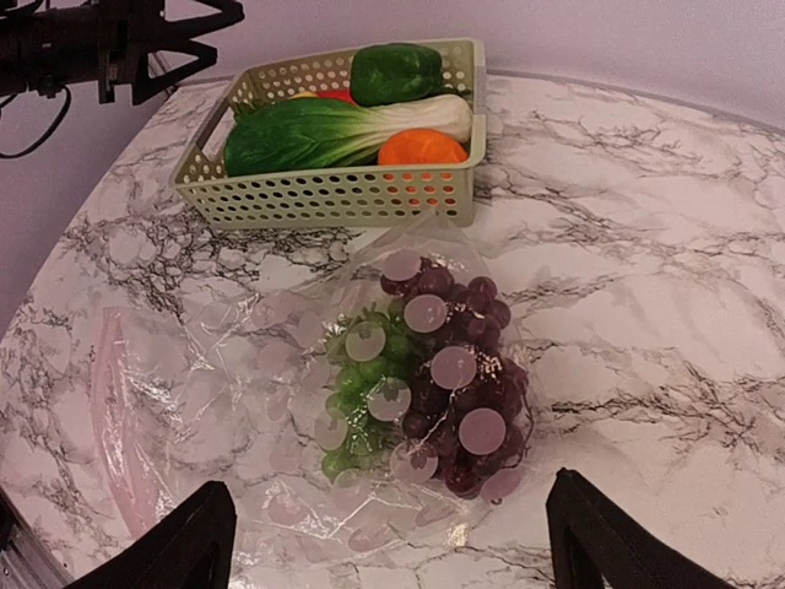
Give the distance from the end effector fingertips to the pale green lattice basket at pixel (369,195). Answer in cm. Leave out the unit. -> 28.1
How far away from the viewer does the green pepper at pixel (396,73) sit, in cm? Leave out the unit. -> 36.4
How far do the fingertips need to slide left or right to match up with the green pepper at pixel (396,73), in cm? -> right 1.1
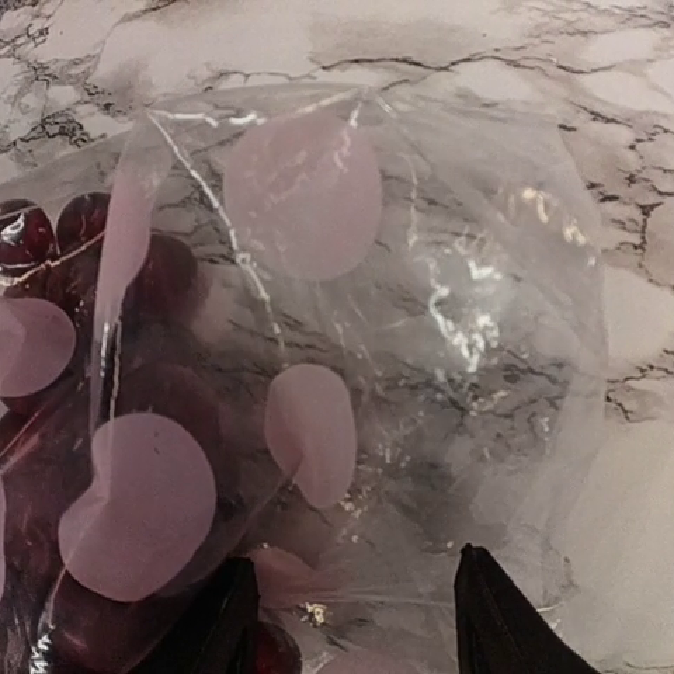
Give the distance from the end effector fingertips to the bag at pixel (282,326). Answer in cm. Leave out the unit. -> 5.9
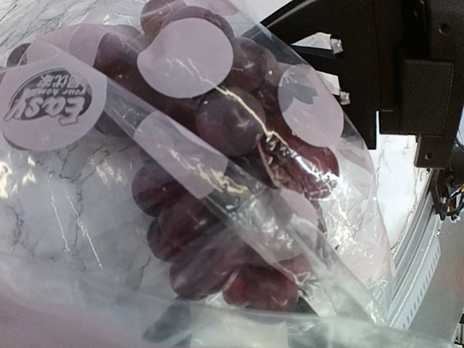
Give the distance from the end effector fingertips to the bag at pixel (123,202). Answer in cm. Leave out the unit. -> 7.0
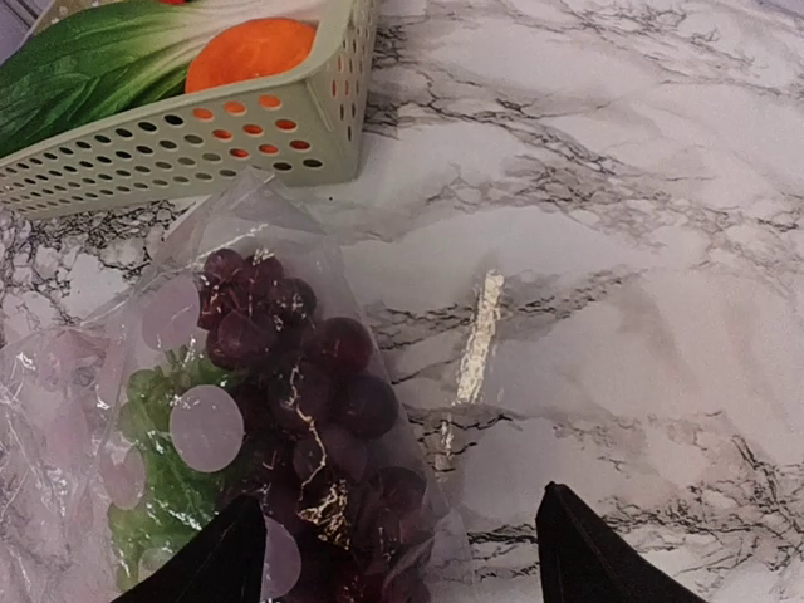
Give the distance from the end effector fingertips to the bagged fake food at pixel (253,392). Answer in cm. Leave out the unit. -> 5.5
